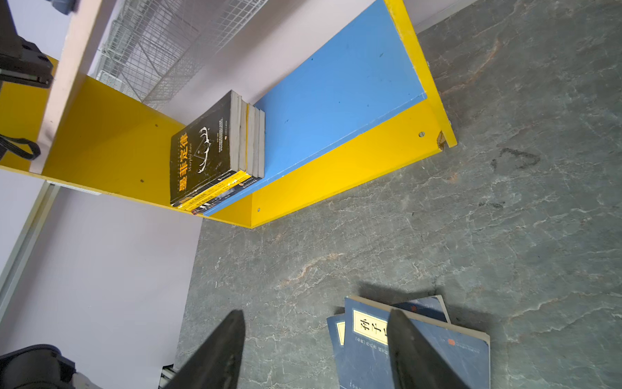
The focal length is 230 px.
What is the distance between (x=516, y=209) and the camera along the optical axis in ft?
0.960

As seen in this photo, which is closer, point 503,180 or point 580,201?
point 580,201

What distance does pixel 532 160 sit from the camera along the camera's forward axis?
0.966ft

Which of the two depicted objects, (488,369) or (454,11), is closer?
(488,369)

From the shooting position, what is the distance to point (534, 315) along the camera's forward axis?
0.259m

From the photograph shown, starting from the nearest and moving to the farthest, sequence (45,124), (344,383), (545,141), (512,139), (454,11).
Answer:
(45,124), (545,141), (512,139), (344,383), (454,11)

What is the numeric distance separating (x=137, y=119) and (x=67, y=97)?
0.274 m

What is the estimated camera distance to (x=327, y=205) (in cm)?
49.2

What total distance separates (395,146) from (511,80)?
18.1 cm

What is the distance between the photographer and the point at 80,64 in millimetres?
212

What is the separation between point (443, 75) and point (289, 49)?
1.150 feet

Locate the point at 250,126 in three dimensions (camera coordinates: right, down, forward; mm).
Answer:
(-110, -116, 421)

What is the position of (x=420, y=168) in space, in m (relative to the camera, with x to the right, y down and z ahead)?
(0.184, -0.041, 0.385)

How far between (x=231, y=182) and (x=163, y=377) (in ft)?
2.230

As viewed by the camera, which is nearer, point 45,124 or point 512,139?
point 45,124

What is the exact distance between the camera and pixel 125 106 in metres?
0.473

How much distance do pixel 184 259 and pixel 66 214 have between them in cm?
31.3

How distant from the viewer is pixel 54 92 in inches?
9.21

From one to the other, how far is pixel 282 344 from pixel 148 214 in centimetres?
58.4

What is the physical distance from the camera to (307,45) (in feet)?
1.782

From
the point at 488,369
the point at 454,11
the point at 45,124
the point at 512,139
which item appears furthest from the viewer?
the point at 454,11

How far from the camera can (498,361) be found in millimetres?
268

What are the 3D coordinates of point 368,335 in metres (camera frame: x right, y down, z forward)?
(0.085, 0.192, 0.340)
